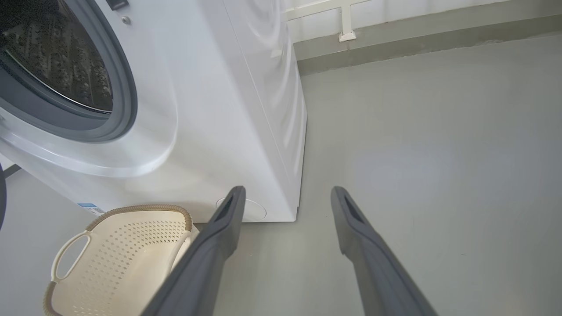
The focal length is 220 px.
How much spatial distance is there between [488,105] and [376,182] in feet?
1.249

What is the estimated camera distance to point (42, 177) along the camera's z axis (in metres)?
0.451

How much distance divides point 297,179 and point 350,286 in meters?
0.226

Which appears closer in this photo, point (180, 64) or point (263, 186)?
point (180, 64)

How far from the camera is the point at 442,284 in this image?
32.6 cm

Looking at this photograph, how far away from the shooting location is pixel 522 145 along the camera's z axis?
17.26 inches

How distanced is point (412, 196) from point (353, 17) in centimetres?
82.9

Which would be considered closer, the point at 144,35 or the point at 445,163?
the point at 144,35

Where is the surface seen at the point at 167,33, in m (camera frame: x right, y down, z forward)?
(-0.110, -0.119, 0.202)

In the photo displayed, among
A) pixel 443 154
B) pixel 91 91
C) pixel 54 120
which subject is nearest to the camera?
pixel 54 120

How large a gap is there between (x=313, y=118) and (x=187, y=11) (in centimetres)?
55.6

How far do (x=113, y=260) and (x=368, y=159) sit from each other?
2.137ft

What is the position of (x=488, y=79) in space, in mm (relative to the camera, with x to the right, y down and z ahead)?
(605, -227, 602)

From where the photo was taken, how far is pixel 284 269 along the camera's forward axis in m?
0.413

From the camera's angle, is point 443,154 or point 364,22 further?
point 364,22

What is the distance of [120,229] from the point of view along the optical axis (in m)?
0.493

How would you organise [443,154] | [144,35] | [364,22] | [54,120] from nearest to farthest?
1. [144,35]
2. [54,120]
3. [443,154]
4. [364,22]

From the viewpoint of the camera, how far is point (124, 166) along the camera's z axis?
40.6 cm

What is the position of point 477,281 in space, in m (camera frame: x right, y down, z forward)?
(0.301, 0.191, 0.313)

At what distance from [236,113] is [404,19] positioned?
1.004 meters

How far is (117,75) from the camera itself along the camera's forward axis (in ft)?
0.862

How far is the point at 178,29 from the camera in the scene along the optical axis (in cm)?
19.8

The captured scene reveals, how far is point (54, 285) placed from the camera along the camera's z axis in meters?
0.367
